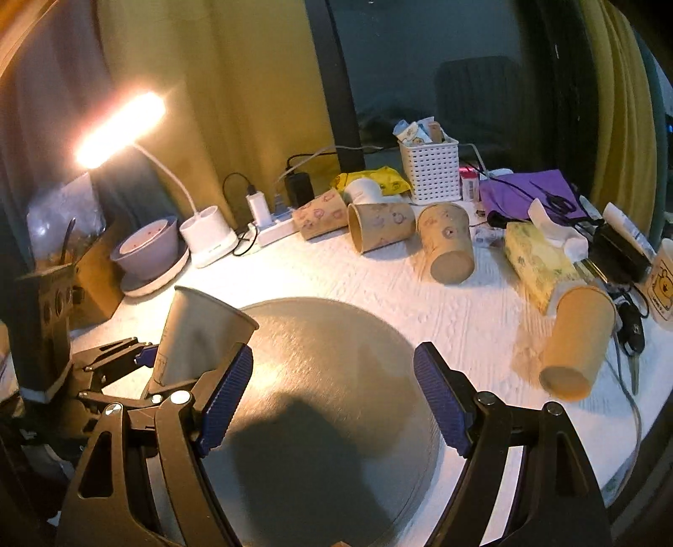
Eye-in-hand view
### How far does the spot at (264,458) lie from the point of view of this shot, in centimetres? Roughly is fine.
17 centimetres.

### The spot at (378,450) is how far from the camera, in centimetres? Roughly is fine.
16 centimetres.

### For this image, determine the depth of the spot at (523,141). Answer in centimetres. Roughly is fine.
66 centimetres.

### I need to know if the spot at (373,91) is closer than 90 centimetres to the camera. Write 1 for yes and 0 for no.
1

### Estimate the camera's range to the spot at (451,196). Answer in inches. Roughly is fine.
17 inches.

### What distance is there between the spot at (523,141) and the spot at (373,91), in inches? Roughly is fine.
25 inches.

